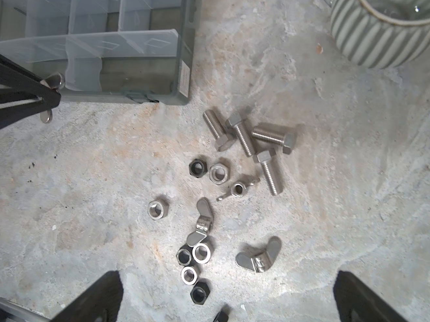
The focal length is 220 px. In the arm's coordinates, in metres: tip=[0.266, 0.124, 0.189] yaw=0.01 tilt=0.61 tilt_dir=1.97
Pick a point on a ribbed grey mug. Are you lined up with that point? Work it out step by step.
Ribbed grey mug: at (399, 34)
Going straight down, the gripper lands at: (261, 217)
Gap right in the image ~ 0.120 m
Gap up in the image ~ 0.150 m
Image right, in the arm's axes = (cos(yaw), sin(yaw)) = (cos(0.01), sin(0.01)) = (1.000, 0.010)
Image up, in the arm's axes = (-sin(yaw), cos(yaw)) = (-0.010, 1.000)
Move = gap right * image right + gap up * image up = 0.120 * (1.000, 0.010) + 0.150 * (-0.010, 1.000) = (0.118, 0.151) m
Target = tip + move = (0.266, 0.124) + (0.118, 0.151) = (0.384, 0.275) m
Distance to move = sqrt(0.118**2 + 0.151**2) = 0.192 m
Lined up (within 0.02 m)? 0.192 >= 0.02, so no
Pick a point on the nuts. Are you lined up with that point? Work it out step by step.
Nuts: at (195, 253)
Going straight down, the gripper lands at: (261, 217)
Gap right in the image ~ -0.080 m
Gap up in the image ~ -0.042 m
Image right, in the arm's axes = (cos(yaw), sin(yaw)) = (cos(0.01), sin(0.01)) = (1.000, 0.010)
Image up, in the arm's axes = (-sin(yaw), cos(yaw)) = (-0.010, 1.000)
Move = gap right * image right + gap up * image up = -0.080 * (1.000, 0.010) + (-0.042) * (-0.010, 1.000) = (-0.080, -0.043) m
Target = tip + move = (0.266, 0.124) + (-0.080, -0.043) = (0.186, 0.081) m
Distance to move = sqrt((-0.080)**2 + (-0.043)**2) = 0.091 m
Lined up (within 0.02 m)? 0.091 >= 0.02, so no
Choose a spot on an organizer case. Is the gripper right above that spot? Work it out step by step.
Organizer case: at (186, 50)
Going straight down, the gripper lands at: (261, 217)
Gap right in the image ~ -0.082 m
Gap up in the image ~ 0.187 m
Image right, in the arm's axes = (cos(yaw), sin(yaw)) = (cos(0.01), sin(0.01)) = (1.000, 0.010)
Image up, in the arm's axes = (-sin(yaw), cos(yaw)) = (-0.010, 1.000)
Move = gap right * image right + gap up * image up = -0.082 * (1.000, 0.010) + 0.187 * (-0.010, 1.000) = (-0.084, 0.186) m
Target = tip + move = (0.266, 0.124) + (-0.084, 0.186) = (0.182, 0.310) m
Distance to move = sqrt((-0.084)**2 + 0.186**2) = 0.204 m
Lined up (within 0.02 m)? 0.204 >= 0.02, so no
